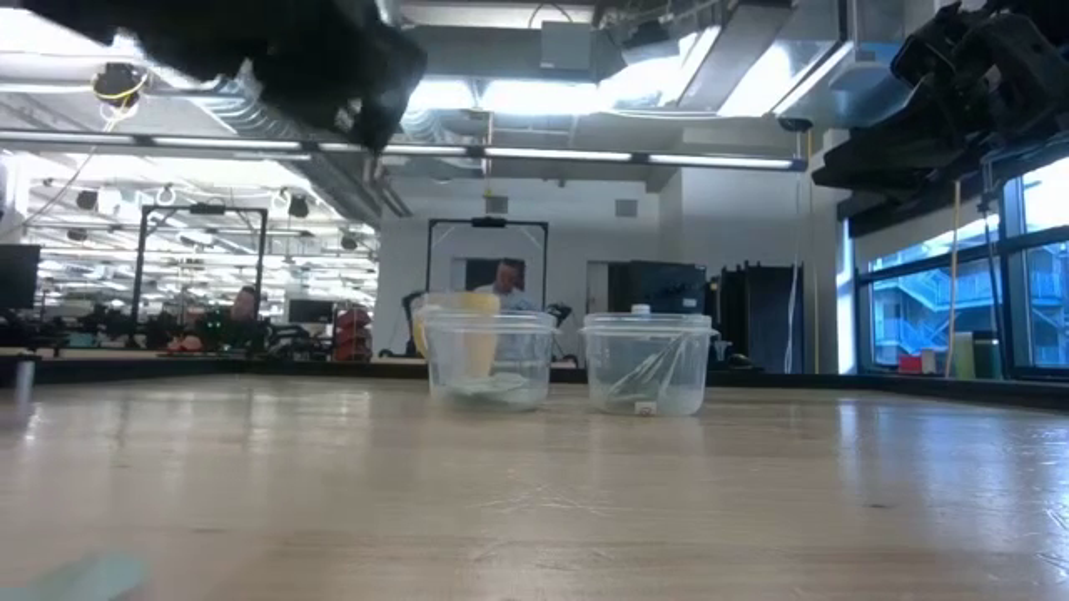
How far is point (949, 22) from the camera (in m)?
0.371
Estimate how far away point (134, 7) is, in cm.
14.7
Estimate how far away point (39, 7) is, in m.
0.246
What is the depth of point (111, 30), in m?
0.268
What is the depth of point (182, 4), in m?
0.144
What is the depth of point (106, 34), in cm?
26.7
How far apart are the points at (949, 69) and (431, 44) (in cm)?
36.9
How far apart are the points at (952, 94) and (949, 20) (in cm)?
6.3
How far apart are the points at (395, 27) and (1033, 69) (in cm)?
34.3
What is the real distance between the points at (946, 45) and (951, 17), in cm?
1.9
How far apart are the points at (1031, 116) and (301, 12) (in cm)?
38.1
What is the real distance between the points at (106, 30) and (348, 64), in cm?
18.8
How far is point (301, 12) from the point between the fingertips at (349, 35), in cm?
1.5
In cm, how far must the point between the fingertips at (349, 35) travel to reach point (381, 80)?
1.6
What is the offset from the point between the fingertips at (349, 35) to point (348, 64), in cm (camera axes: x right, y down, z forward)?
-0.8, -0.1, 2.1
